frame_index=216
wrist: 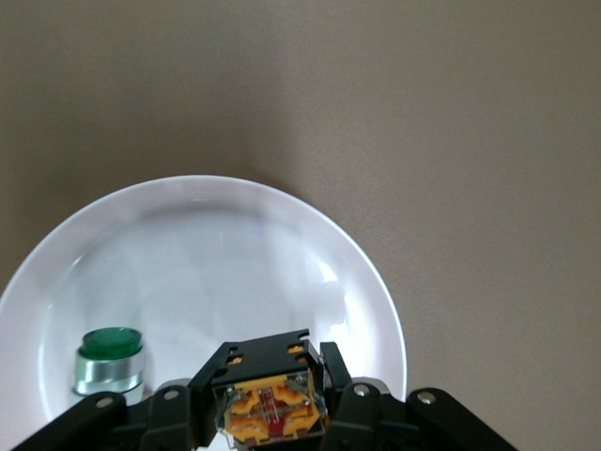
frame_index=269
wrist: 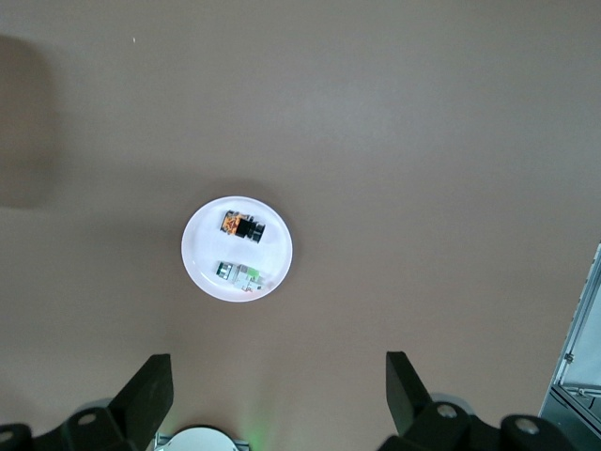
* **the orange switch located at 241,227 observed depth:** 0.602 m
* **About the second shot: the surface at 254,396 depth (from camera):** 0.696 m
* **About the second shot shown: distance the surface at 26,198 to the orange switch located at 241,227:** 0.351 m
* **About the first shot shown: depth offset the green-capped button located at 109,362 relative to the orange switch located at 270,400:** 0.029 m
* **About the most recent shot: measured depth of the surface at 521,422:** 0.096 m
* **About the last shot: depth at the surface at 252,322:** 0.659 m
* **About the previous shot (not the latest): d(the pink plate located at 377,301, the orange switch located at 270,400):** 0.073 m
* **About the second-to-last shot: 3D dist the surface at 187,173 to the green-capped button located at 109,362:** 0.087 m
